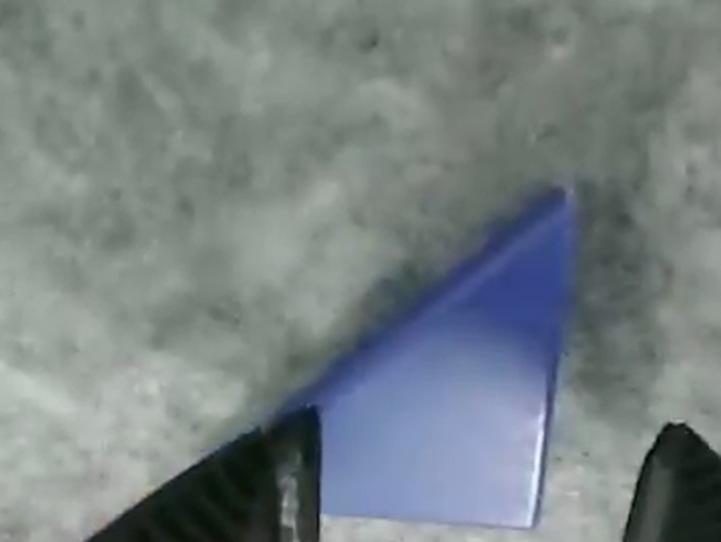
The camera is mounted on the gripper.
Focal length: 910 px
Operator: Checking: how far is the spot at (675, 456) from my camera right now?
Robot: 4.4 in
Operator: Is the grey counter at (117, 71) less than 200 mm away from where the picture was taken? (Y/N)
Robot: Y
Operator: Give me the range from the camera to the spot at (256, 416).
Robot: 5.1 in
